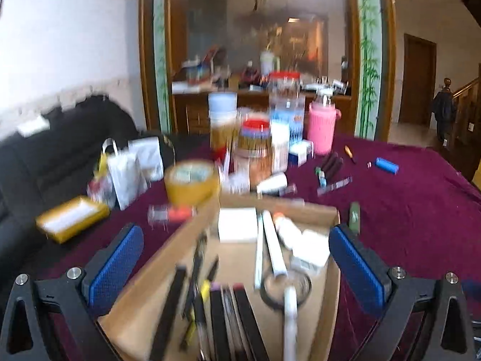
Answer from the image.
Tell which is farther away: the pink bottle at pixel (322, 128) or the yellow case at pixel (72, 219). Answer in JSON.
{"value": "yellow case"}

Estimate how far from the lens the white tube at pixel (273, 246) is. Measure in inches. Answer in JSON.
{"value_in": 10.3}

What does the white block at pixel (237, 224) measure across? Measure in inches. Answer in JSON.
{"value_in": 2.3}

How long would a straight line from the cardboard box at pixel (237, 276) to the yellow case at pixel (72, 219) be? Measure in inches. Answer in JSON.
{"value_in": 33.7}

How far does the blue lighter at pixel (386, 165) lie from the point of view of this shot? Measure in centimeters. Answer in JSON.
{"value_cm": 50.2}

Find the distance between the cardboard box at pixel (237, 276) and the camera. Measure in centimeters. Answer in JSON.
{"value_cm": 24.8}

